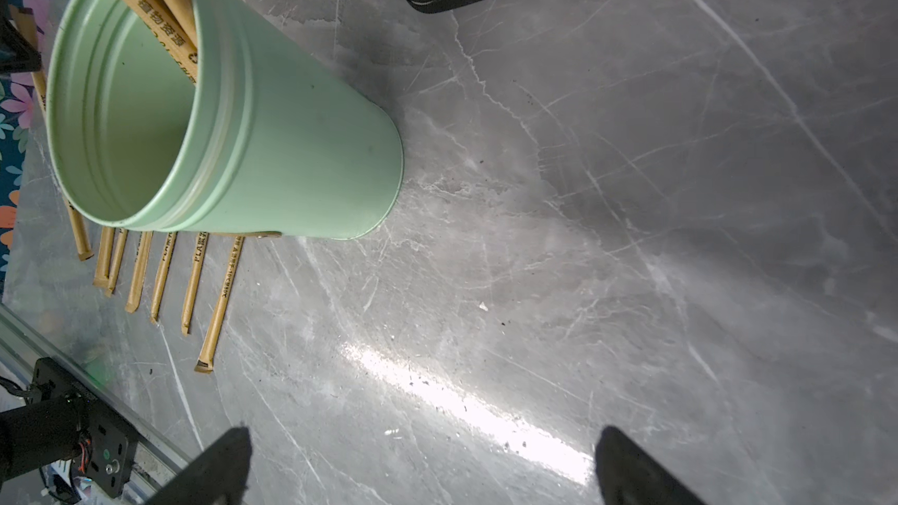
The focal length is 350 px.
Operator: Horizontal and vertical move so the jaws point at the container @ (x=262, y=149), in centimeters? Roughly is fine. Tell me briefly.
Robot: That's 6cm left and 6cm up.
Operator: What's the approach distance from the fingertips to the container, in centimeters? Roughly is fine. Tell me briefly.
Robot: 8cm more.
